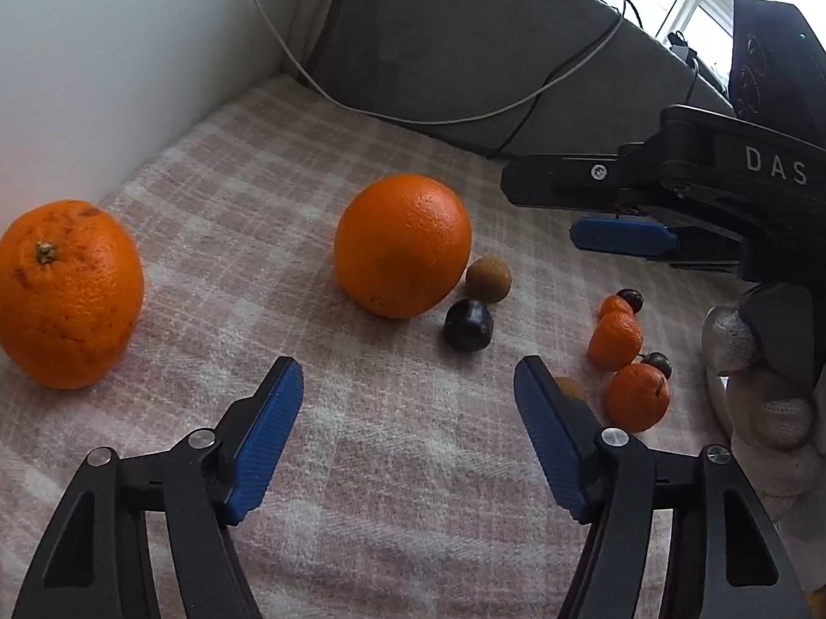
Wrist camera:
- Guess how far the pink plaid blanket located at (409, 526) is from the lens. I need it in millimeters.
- About 119mm from the camera.
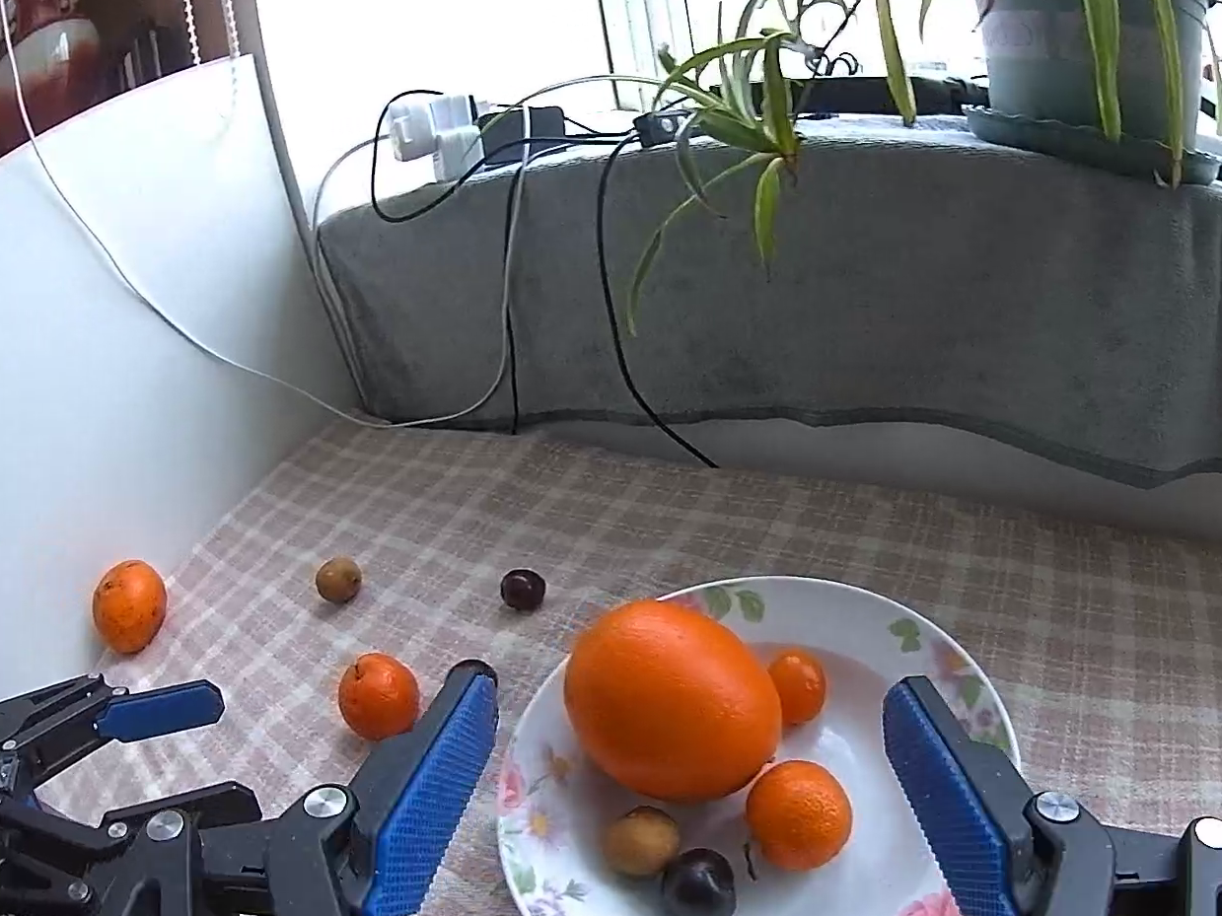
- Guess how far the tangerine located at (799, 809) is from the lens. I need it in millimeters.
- About 168mm from the camera.
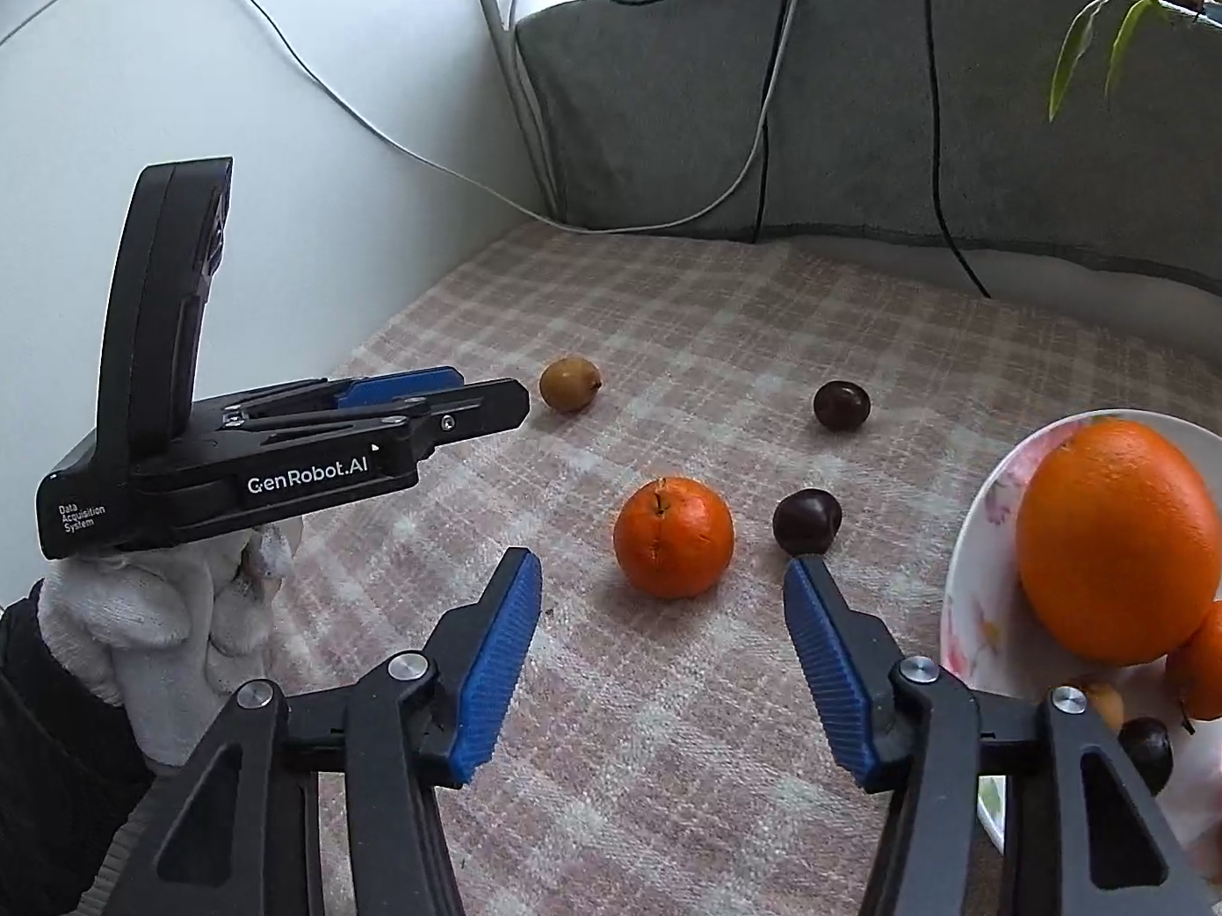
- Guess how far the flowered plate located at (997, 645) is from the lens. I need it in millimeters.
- About 122mm from the camera.
